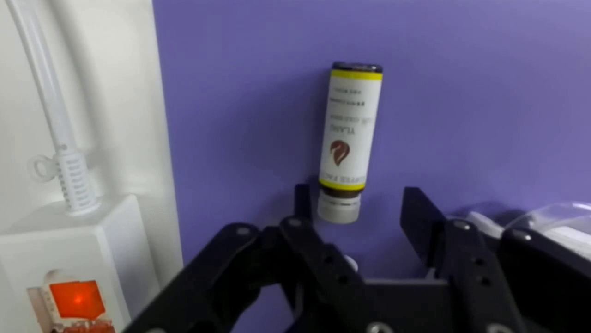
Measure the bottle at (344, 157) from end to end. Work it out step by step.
Actual size ≈ 8.0 cm
Edges: (335, 222), (358, 63)
Size in pixels = √((358 - 335)² + (222 - 63)²) = 161 px
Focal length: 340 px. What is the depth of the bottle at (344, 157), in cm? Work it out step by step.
Depth = focal length × actual size / size in pixels = 340 × 8.0 / 161 = 16.9 cm
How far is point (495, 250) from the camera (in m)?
0.119
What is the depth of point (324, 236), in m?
0.198
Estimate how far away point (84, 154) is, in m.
0.175
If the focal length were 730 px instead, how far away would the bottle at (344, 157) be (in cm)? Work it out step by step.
Depth = focal length × actual size / size in pixels = 730 × 8.0 / 161 = 36.3 cm
